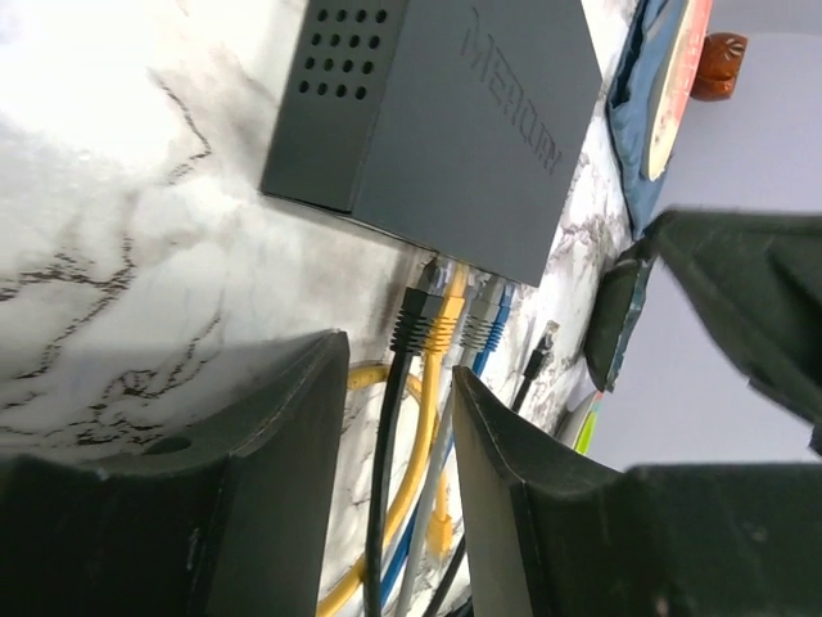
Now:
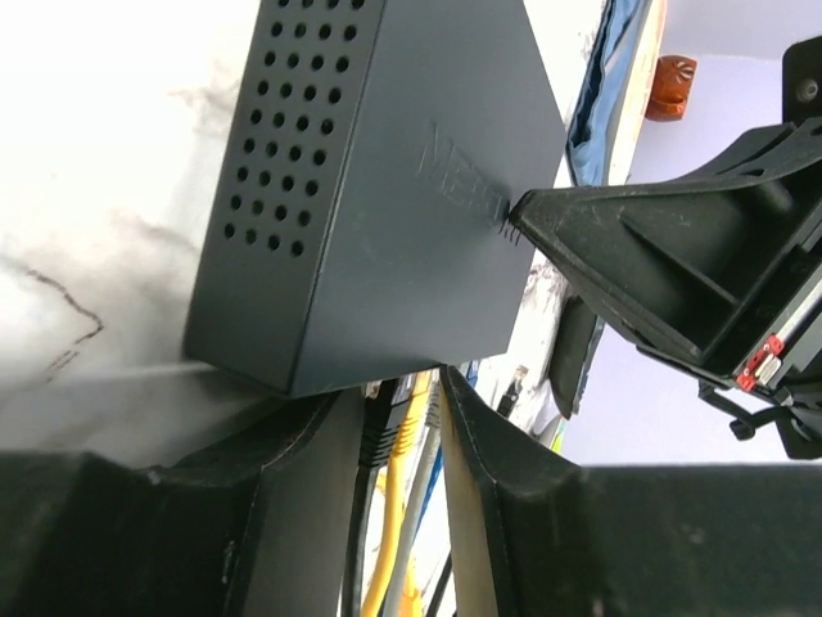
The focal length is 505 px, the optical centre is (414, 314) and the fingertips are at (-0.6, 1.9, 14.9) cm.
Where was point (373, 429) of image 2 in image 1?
[407, 315]
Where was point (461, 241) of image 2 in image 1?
[497, 143]
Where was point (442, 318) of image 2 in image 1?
[478, 214]
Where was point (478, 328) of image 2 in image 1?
[513, 250]
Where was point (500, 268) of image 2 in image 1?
[535, 192]
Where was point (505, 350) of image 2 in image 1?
[537, 285]
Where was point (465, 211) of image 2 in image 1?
[503, 112]
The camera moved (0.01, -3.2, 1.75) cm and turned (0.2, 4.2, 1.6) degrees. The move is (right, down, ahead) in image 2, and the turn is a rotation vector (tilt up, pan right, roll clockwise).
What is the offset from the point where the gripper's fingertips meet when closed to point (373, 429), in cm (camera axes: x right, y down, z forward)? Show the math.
Match in image 1: (407, 315)
Lens distortion: small
Without the rotation = (407, 315) rotated by (-0.2, -4.2, -1.6) degrees = (370, 317)
Disparity in y = 317 - 429 = -112 px
Pixels from centre = 317 - 314 = 3 px
Depth = (focal length * move down - pixels from centre * move ahead) / disparity = (505 * (-3.2) - 3 * 1.75) / (-112) = (-1616 - 5.25) / (-112) = -1621.25 / (-112) = 14.5 cm
Right of the camera = (x - centre x) * depth / focal length = (373 - 414) * 14.5 / 505 = -1.2 cm
Down from the camera = (y - centre y) * depth / focal length = (429 - 314) * 14.5 / 505 = 3.3 cm
Offset = (right, down, depth) - fingertips = (-1.2, 3.3, 14.5) - (-0.6, 1.9, 14.9) = (-0.6, 1.4, -0.4) cm
Would closing now pinch that exact spot? yes
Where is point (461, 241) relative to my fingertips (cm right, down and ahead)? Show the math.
Match in image 1: (497, 143)
Lens distortion: small
Without the rotation = (497, 143) rotated by (-0.2, -4.2, -1.6) degrees = (455, 145)
Disparity in y = 145 - 241 = -96 px
Pixels from centre = 145 - 314 = -169 px
Depth = (focal length * move down - pixels from centre * move ahead) / disparity = (505 * (-3.2) - (-169) * 1.75) / (-96) = (-1616 - (-295.75)) / (-96) = -1320.25 / (-96) = 13.8 cm
Right of the camera = (x - centre x) * depth / focal length = (461 - 414) * 13.8 / 505 = 1.3 cm
Down from the camera = (y - centre y) * depth / focal length = (241 - 314) * 13.8 / 505 = -2.0 cm
Offset = (right, down, depth) - fingertips = (1.3, -2.0, 13.8) - (-0.6, 1.9, 14.9) = (1.9, -3.9, -1.1) cm
Would closing now pinch that exact spot? no
